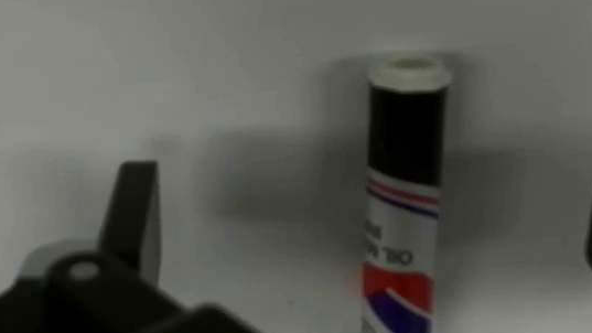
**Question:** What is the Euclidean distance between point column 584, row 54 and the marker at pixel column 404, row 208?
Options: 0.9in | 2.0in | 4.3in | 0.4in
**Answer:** 2.0in

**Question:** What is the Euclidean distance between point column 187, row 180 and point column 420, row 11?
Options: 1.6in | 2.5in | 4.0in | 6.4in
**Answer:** 2.5in

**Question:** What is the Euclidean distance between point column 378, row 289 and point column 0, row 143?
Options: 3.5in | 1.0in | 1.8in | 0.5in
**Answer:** 3.5in

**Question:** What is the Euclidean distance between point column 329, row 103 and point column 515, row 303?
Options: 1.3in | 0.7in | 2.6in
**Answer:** 2.6in

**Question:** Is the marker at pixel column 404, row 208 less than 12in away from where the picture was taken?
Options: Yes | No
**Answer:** Yes

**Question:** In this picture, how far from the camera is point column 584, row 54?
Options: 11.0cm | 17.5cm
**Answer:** 17.5cm

